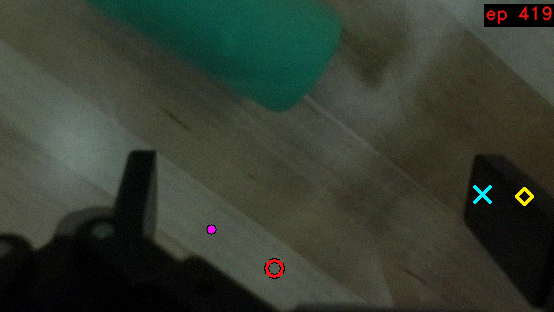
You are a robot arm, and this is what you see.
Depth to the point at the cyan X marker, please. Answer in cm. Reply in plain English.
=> From where the picture was taken, the point at the cyan X marker is about 16cm away.
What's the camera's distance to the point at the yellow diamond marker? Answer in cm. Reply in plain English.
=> The image puts the point at the yellow diamond marker at a depth of 14cm.
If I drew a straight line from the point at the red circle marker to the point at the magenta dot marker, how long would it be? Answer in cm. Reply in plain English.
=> distance from the point at the red circle marker to the point at the magenta dot marker is roughly 3cm
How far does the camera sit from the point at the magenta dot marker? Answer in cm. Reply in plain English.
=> Relative to the camera, the point at the magenta dot marker sits at a depth of 23cm.
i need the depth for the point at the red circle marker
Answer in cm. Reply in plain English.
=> The estimated depth of the point at the red circle marker from the camera is 24cm.
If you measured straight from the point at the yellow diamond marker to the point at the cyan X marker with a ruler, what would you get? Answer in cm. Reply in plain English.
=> The direct distance between the point at the yellow diamond marker and the point at the cyan X marker works out to 2cm.
